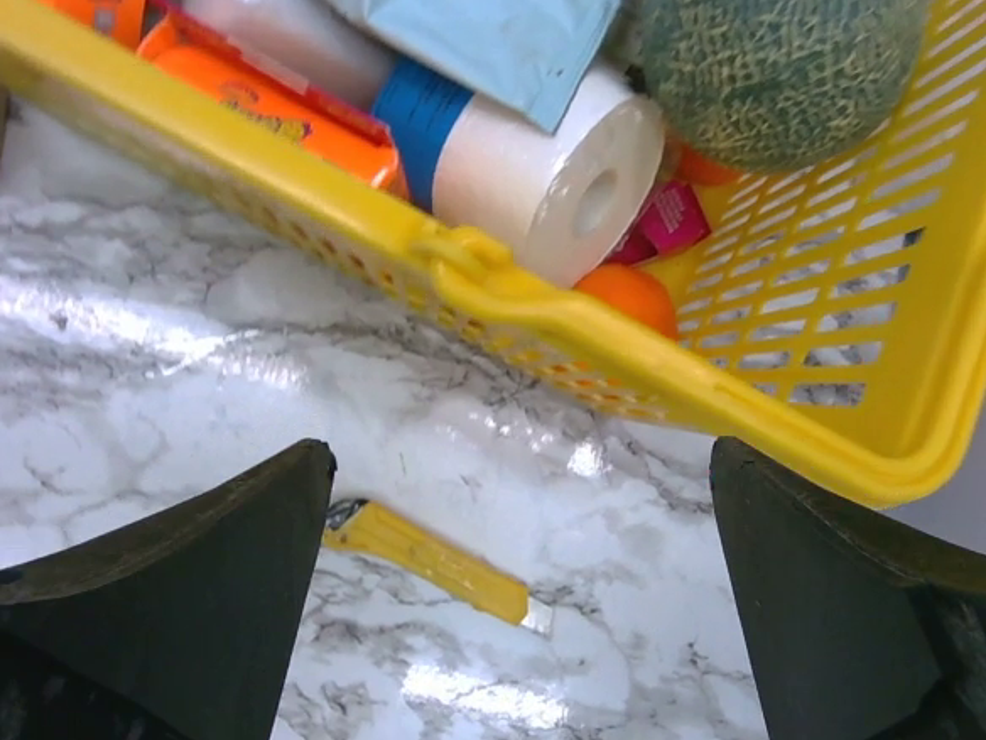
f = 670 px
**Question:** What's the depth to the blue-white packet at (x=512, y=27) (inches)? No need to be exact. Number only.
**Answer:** 11

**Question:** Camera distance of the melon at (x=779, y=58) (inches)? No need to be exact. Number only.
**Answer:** 10

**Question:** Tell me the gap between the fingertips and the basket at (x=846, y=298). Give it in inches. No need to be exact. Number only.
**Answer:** 7

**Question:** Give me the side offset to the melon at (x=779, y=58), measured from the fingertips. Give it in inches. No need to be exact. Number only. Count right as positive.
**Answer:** +4

